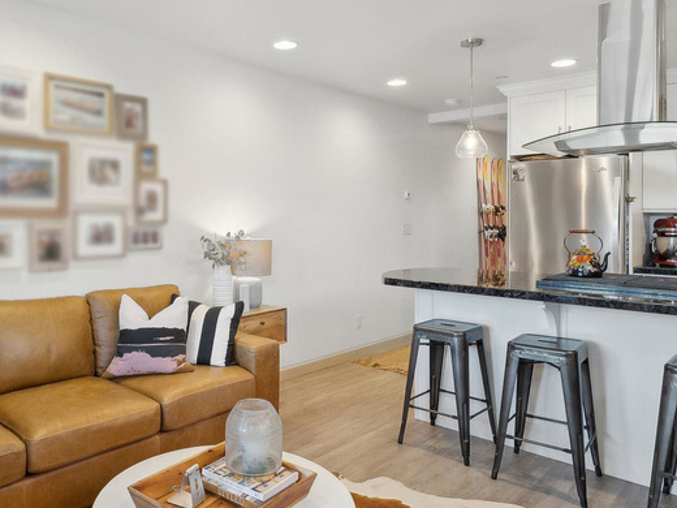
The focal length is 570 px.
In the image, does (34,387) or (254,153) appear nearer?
(34,387)

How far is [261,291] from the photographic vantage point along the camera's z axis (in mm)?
4130

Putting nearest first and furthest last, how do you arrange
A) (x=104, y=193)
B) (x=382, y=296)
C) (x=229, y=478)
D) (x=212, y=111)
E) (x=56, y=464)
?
(x=229, y=478), (x=56, y=464), (x=104, y=193), (x=212, y=111), (x=382, y=296)

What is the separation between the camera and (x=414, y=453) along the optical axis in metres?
3.38

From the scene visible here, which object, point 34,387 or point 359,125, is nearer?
point 34,387

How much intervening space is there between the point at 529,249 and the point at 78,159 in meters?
3.74

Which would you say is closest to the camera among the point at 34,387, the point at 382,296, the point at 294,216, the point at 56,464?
the point at 56,464

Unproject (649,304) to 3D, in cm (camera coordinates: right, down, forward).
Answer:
(135, 21, 284)

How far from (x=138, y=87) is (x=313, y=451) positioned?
2.49 meters

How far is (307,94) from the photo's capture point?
194 inches

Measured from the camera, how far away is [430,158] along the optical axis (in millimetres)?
6679

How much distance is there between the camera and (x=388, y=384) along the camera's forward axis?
4.71 m

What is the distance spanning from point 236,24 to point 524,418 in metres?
2.84

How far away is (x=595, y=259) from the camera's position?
3.65m

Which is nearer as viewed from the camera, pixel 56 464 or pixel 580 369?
pixel 56 464

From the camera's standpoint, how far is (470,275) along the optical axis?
381 centimetres

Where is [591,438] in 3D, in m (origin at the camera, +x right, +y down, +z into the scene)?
(1.23, 0.92, 3.17)

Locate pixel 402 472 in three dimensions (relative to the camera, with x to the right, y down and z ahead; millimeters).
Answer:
(305, 1135, 3142)

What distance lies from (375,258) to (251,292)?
2.04 m

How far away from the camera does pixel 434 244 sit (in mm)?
6804

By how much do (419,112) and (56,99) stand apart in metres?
4.28

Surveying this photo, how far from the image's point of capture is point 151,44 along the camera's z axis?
3584 millimetres

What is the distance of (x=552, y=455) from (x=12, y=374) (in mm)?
2939
